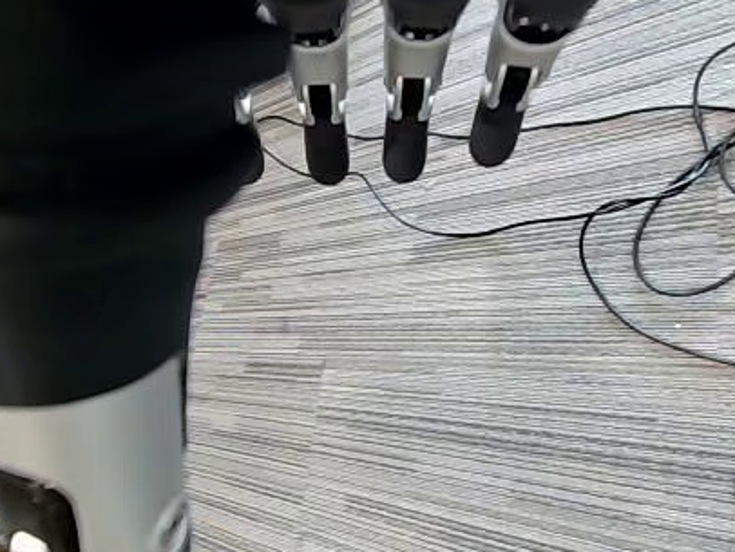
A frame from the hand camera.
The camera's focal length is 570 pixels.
(1) Is the spot at x=227, y=299 nearer the camera than the spot at x=328, y=498, or is it the reverse?
Options: the spot at x=227, y=299 | the spot at x=328, y=498
Solution: the spot at x=328, y=498
(2) How far does the spot at x=453, y=22 lie from the point of view of this shot?
Options: 283 mm | 124 mm | 188 mm
Solution: 124 mm
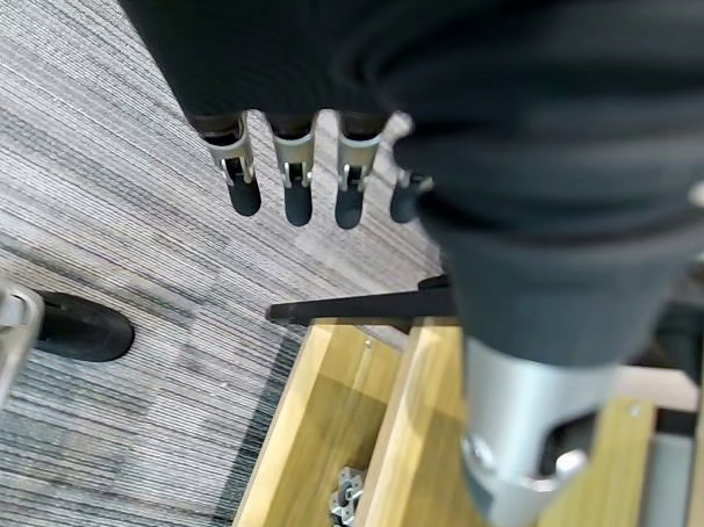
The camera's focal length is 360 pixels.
(3) Is the spot at x=329, y=79 nearer the camera than the spot at x=220, y=441, or is it the reverse?
Options: the spot at x=220, y=441 | the spot at x=329, y=79
Solution: the spot at x=329, y=79
(4) How far does the spot at x=112, y=365 lie from the point of view of this shot?
Options: 112 mm | 410 mm | 58 mm | 214 mm
Solution: 410 mm
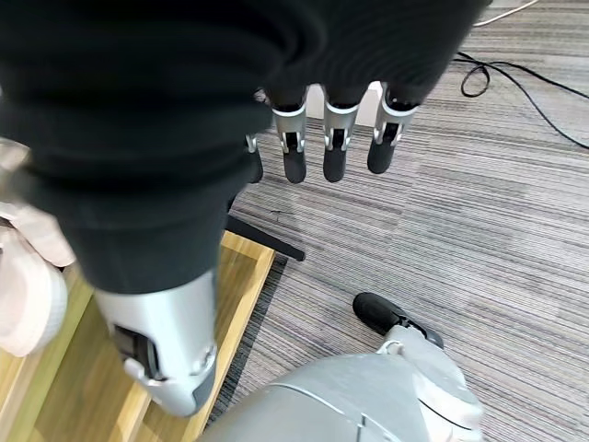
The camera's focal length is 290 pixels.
(5) Is the spot at x=127, y=428 nearer the camera than the spot at x=534, y=82, or is it the reverse?
Options: the spot at x=127, y=428 | the spot at x=534, y=82
Solution: the spot at x=127, y=428
(6) How far does the spot at x=232, y=280 lie from the point of view of this shot?
Options: 2157 mm | 1148 mm | 325 mm | 611 mm
Solution: 611 mm
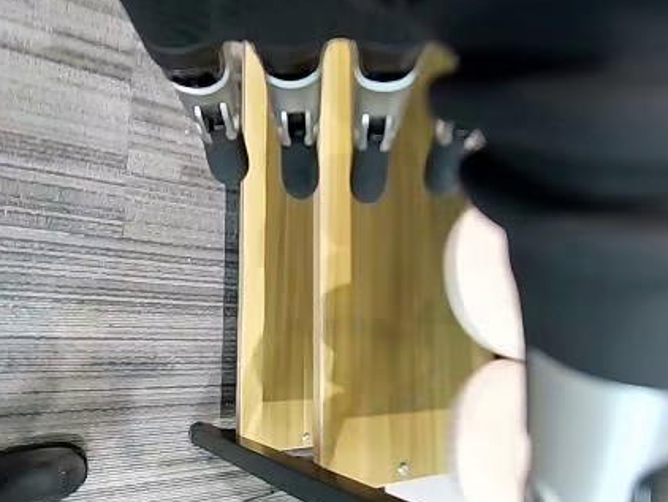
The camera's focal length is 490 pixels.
(7) Is the spot at x=355, y=289 nearer the camera than the spot at x=152, y=281, or is it the reverse?
Options: the spot at x=152, y=281 | the spot at x=355, y=289
Solution: the spot at x=355, y=289
(8) How far does the spot at x=182, y=339 lie from the point of view of this shot?
Options: 2000 mm | 633 mm | 3557 mm | 1125 mm
Solution: 633 mm
